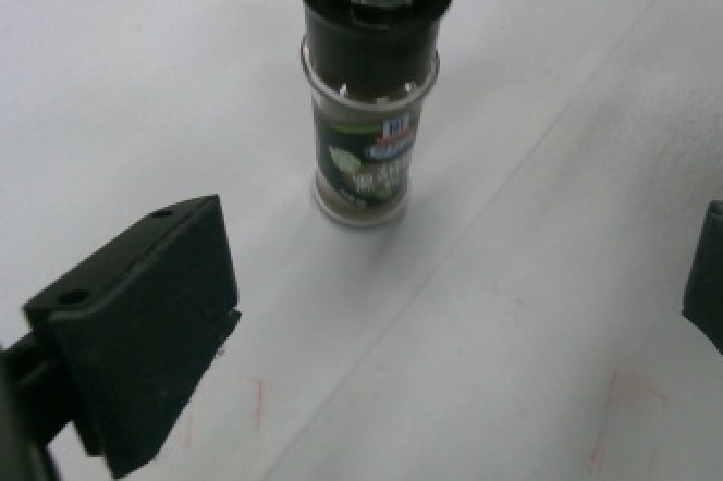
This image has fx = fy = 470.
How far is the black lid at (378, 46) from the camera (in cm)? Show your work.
Actual size ≈ 3.4 cm
Endpoints: (310, 46), (434, 46)
Size in pixels = 434 - 310 = 124 px
Distance from the camera = focal length × actual size / size in pixels = 470 × 3.4 / 124 = 12.9 cm
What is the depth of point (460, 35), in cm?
27.0
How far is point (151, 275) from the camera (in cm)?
6.4
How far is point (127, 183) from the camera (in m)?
0.197
